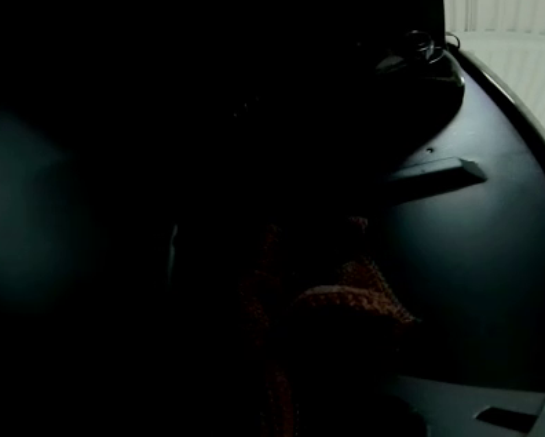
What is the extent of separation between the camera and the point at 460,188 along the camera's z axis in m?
0.10

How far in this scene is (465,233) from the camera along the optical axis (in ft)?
0.29

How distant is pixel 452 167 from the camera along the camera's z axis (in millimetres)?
102

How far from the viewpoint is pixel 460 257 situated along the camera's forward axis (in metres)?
0.09

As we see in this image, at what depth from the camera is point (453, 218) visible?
9.7cm
